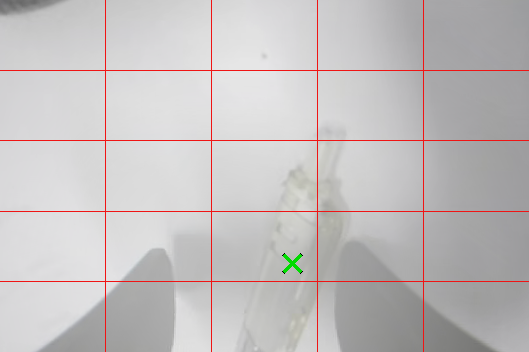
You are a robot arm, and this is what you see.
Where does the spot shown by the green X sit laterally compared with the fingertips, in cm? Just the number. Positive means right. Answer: +0.8
